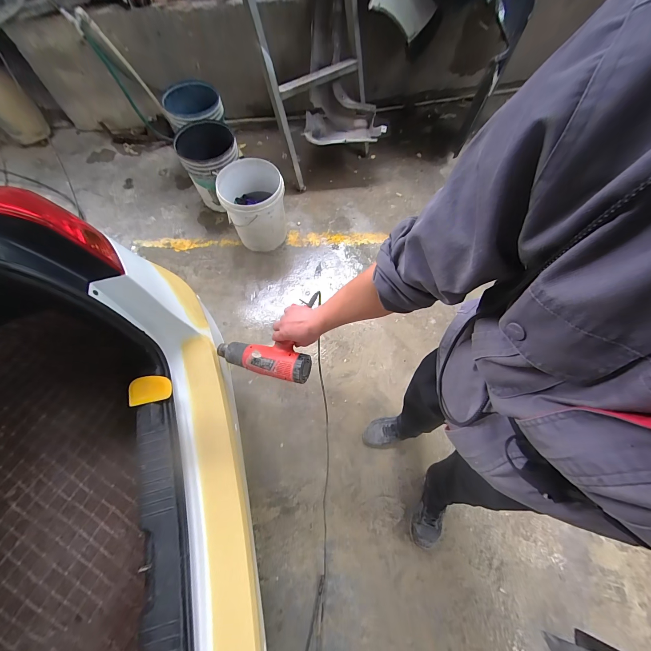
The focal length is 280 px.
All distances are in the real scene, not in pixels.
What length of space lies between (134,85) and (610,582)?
352.7 cm

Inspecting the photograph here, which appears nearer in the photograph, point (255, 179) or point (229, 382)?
point (229, 382)

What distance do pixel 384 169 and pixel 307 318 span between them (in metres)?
1.779

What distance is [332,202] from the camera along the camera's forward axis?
179.5cm

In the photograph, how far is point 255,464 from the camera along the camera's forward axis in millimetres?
1195

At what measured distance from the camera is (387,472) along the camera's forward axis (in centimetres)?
120.5

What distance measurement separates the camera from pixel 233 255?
1664 millimetres

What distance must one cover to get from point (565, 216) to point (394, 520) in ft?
4.286

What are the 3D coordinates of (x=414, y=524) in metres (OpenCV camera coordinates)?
(0.346, 0.773, 1.079)

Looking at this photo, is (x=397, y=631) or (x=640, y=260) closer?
(x=640, y=260)

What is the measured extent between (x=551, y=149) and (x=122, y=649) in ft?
3.455

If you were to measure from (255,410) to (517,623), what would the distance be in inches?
50.22

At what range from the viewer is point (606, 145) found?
0.502 ft

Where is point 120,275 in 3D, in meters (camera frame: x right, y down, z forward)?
(-0.428, -0.105, 0.581)

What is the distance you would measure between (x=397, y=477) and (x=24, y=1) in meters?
2.939

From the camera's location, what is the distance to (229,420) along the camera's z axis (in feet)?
2.478

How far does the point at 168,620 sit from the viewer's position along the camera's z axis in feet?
1.673

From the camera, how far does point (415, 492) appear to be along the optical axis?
3.870 feet

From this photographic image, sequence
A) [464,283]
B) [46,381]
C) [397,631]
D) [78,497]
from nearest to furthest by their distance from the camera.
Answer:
[464,283] < [78,497] < [46,381] < [397,631]

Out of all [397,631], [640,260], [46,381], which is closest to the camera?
[640,260]

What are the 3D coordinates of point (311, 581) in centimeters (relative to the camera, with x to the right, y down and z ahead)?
(-5.2, 97.5, 105.7)

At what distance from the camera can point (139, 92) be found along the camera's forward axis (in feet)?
5.958
